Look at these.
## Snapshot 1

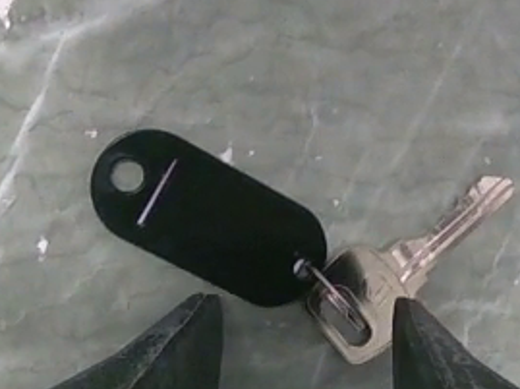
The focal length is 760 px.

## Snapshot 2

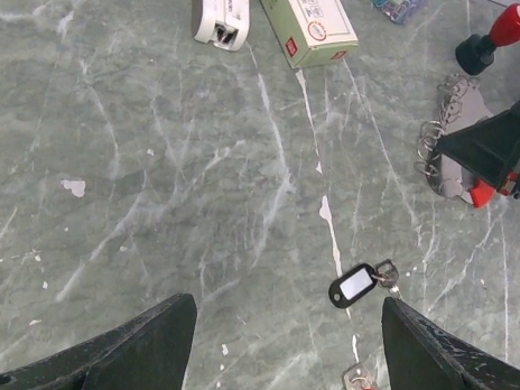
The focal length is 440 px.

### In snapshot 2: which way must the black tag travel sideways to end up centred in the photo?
left

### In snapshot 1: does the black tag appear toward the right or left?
left

